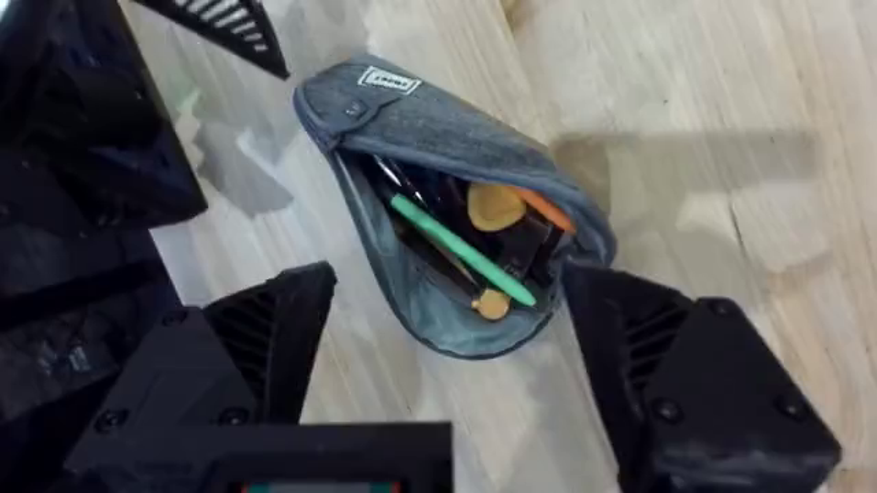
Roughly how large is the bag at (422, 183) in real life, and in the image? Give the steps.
Real size ~ 21.7 cm
Edges: (318, 73), (549, 317)
Size in pixels = sqrt((549 - 318)**2 + (317 - 73)**2) = 336 px
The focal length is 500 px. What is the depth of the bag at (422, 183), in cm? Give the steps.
Distance = focal length * real size / size in pixels = 500 * 21.7 / 336 = 32.3 cm
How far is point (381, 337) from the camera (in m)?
0.410
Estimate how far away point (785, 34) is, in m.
0.297
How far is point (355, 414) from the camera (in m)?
0.431
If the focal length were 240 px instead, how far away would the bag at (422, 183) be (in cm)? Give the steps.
Distance = focal length * real size / size in pixels = 240 * 21.7 / 336 = 15.5 cm
